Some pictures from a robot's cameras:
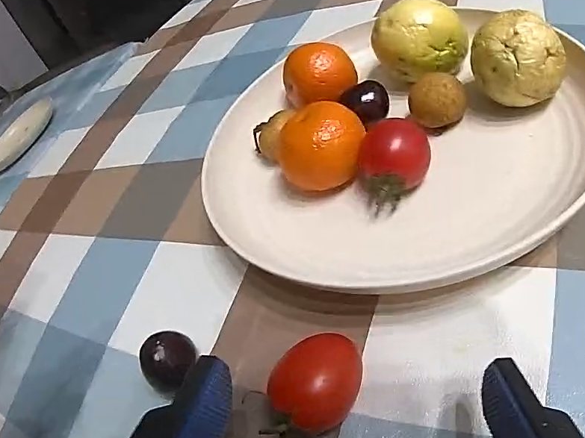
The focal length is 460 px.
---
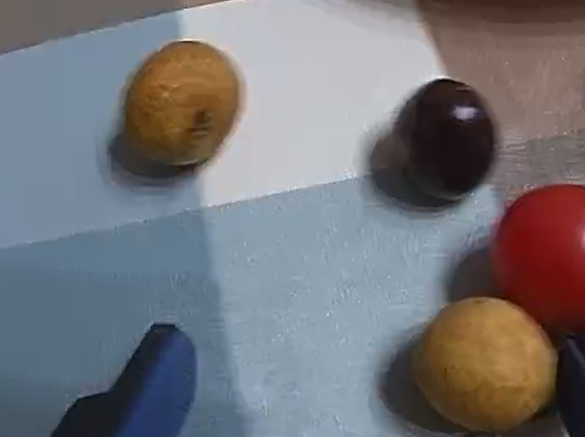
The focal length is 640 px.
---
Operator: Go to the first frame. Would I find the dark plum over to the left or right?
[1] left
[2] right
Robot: [1]
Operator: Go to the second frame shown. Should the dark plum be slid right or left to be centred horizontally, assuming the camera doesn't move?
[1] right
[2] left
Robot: [2]
